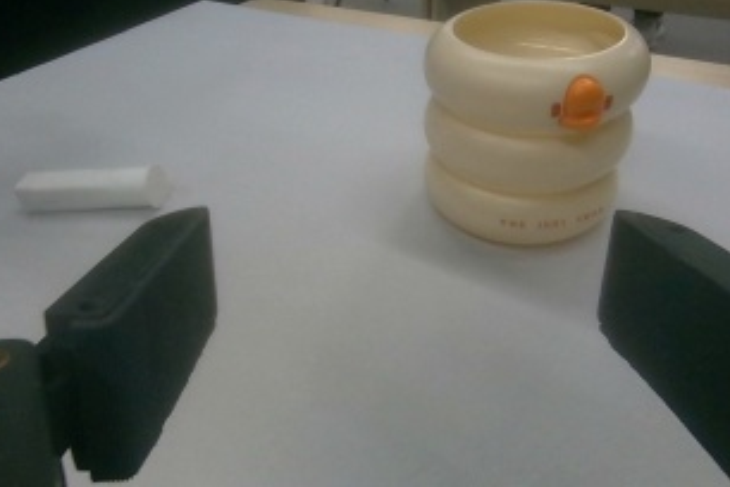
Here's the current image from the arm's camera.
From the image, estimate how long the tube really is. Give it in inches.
Approximately 3.7 in.
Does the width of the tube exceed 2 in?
No
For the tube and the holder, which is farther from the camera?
The tube is deeper.
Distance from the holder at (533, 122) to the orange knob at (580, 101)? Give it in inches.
Around 0.8 in, point to point.
